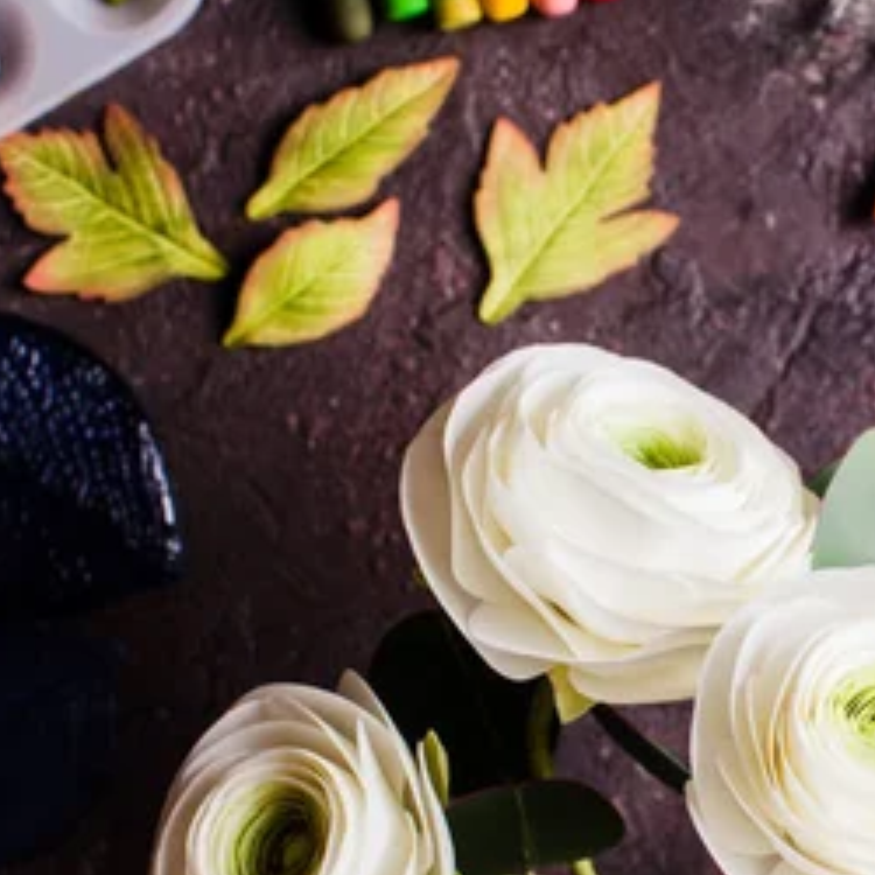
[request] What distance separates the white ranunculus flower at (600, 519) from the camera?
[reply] 39.3 centimetres
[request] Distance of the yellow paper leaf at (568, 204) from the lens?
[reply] 55.6 centimetres
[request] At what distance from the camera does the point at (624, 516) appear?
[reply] 39.2 centimetres
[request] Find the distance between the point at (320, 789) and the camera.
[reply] 40.6 centimetres
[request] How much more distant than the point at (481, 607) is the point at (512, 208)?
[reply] 15.0 centimetres
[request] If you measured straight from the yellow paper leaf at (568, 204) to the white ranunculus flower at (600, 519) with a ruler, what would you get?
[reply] 17.6 centimetres
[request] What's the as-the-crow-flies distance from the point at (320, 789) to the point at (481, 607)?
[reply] 3.5 centimetres
